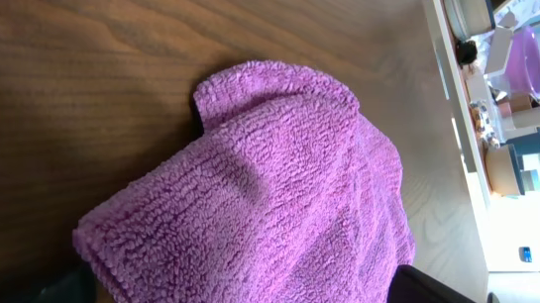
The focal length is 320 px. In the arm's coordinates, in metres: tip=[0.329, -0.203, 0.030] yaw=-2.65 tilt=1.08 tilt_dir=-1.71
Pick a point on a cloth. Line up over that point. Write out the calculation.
Cloth: at (244, 249)
Going straight down, the gripper lands at: (189, 277)
Error right in the image ≈ 0.028 m
Error up in the image ≈ 0.011 m
Image right, in the arm's axes = (cos(yaw), sin(yaw)) = (cos(-2.65), sin(-2.65)) = (-0.882, -0.472)
Image up, in the arm's axes = (-sin(yaw), cos(yaw)) = (0.472, -0.882)
Move = error right × image right + error up × image up = 0.028 × (-0.882, -0.472) + 0.011 × (0.472, -0.882) = (-0.020, -0.023) m
Goal = tip + move = (0.329, -0.203) + (-0.020, -0.023) = (0.309, -0.226) m
Distance to move = √((-0.020)² + (-0.023)²) = 0.030 m
Lined up before the move (within 0.02 m)? 0.030 ≥ 0.02, so no
